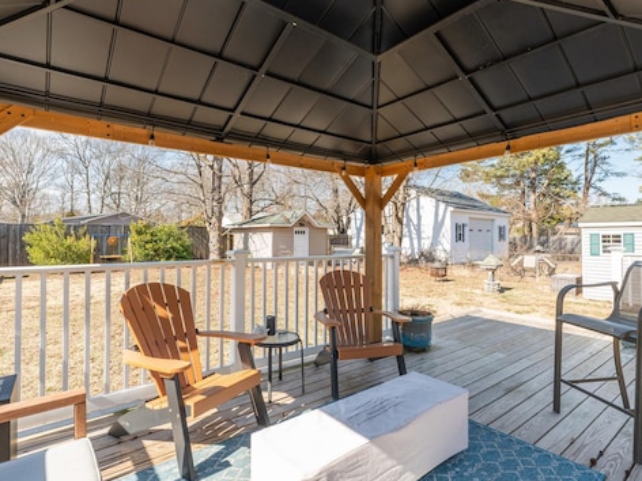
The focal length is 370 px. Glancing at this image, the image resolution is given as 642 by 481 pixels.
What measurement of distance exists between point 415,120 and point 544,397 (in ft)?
9.22

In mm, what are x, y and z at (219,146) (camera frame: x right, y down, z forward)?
(-988, -929, 3600)

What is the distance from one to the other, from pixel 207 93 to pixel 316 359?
2825 mm

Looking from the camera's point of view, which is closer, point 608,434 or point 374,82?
point 608,434

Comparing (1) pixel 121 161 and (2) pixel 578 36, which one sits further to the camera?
(1) pixel 121 161

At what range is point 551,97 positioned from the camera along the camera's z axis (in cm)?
290

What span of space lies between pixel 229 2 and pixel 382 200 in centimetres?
288

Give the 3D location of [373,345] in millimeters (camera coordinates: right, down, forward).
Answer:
(486, 968, 3428)

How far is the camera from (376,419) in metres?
2.04

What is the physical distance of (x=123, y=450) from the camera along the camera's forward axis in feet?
8.31

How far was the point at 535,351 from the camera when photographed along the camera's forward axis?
14.7 feet

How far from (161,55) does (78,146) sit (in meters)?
15.0

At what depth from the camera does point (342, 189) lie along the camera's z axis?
1673 centimetres

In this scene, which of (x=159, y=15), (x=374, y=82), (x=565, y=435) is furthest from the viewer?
(x=374, y=82)

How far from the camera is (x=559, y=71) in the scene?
2.67 metres

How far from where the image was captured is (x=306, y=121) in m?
3.54

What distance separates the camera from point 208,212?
12.9 m

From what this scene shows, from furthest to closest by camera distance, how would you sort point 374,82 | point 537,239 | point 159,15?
point 537,239 → point 374,82 → point 159,15

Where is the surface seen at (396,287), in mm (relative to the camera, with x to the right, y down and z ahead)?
(1031, 631, 5023)

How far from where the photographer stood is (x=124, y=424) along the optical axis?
2.54 meters

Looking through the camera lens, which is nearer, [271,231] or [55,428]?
[55,428]

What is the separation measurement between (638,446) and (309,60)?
11.3 ft

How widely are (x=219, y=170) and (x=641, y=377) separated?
12.5 meters
